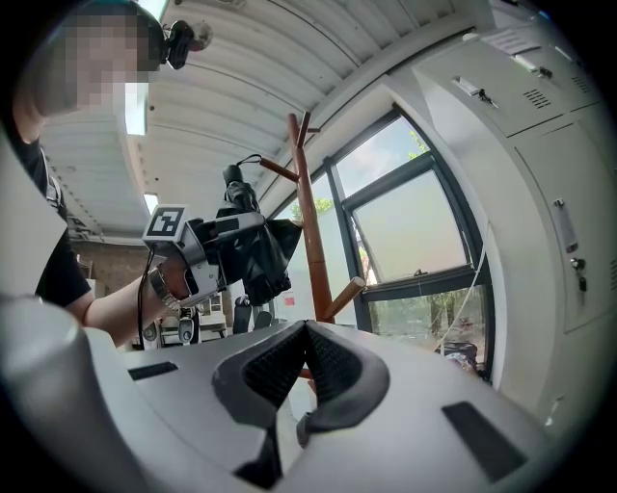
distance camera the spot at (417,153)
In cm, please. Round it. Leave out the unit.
86

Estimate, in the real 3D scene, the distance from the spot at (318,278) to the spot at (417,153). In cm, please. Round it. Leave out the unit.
130

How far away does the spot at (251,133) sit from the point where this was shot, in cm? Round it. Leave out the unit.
134

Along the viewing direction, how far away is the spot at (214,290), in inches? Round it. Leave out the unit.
7

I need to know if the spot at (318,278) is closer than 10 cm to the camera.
Nope

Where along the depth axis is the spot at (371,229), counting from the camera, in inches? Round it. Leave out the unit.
48

